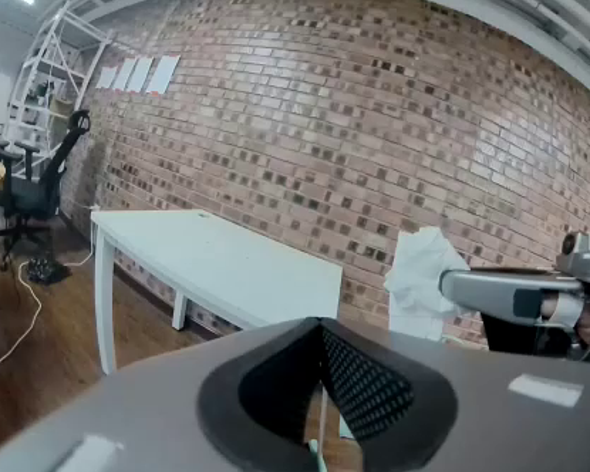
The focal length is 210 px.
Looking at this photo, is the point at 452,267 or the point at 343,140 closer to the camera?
the point at 452,267

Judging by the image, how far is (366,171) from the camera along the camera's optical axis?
0.904m

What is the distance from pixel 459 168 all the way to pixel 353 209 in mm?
548

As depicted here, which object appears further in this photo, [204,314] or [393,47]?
[204,314]

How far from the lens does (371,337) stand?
88 millimetres

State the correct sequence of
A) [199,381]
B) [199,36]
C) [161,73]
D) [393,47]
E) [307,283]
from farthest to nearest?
[161,73]
[199,36]
[393,47]
[307,283]
[199,381]

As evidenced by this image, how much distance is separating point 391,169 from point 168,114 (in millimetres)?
1369

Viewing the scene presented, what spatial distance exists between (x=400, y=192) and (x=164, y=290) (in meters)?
1.486

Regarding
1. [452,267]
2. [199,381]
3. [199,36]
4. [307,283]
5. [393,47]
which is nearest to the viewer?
[199,381]

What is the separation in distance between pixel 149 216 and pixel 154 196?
0.619 m

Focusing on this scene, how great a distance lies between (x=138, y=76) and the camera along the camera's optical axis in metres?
1.203

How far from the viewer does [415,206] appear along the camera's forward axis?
866 mm

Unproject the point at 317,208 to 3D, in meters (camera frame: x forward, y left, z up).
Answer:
(0.980, -0.105, 0.128)

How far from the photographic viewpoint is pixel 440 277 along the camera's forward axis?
0.154m

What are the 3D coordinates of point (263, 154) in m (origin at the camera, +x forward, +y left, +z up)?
(1.016, 0.161, 0.404)

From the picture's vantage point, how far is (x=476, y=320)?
32.68 inches

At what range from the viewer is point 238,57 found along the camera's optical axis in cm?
99.1

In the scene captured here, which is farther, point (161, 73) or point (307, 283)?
point (161, 73)

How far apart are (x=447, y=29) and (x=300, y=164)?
1155 mm

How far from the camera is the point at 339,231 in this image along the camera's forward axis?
0.967m

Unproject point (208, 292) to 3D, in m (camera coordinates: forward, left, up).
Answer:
(0.482, 0.200, -0.131)

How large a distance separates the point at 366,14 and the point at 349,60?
1.169 feet

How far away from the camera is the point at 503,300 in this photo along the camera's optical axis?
105mm
